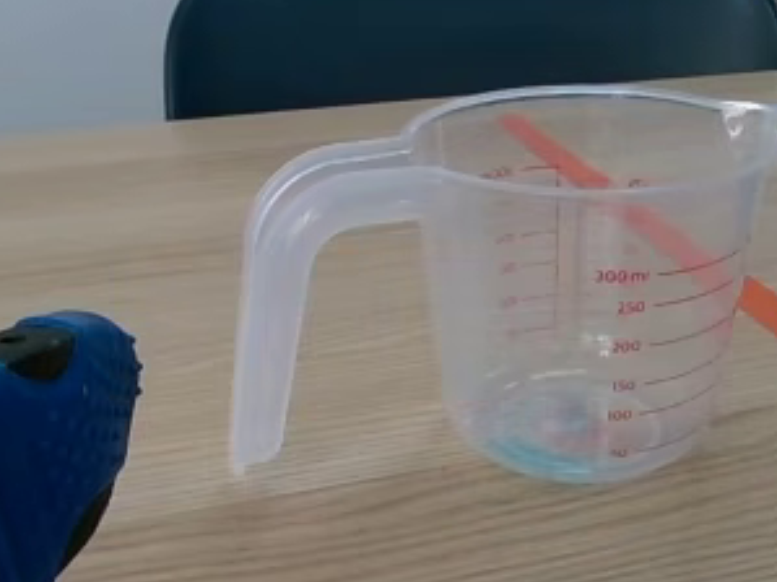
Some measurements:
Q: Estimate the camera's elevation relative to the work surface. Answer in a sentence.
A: The lens's height over the work surface is 15.8cm.
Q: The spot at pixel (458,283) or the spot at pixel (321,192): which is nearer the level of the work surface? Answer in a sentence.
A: The one that's lower is the spot at pixel (458,283).
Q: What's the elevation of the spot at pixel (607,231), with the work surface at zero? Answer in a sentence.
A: Relative to the work surface, the height of the spot at pixel (607,231) is 7.7cm.
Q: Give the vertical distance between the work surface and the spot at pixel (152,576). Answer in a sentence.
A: The spot at pixel (152,576) is 0.0cm above the work surface.
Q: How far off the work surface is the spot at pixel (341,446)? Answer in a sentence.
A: Measured up from the work surface, the spot at pixel (341,446) is at 0.0cm.
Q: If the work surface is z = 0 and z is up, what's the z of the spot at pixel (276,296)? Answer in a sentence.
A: Measured up from the work surface, the spot at pixel (276,296) is at 5.3cm.
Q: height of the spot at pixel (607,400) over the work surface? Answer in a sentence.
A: Measured up from the work surface, the spot at pixel (607,400) is at 2.9cm.
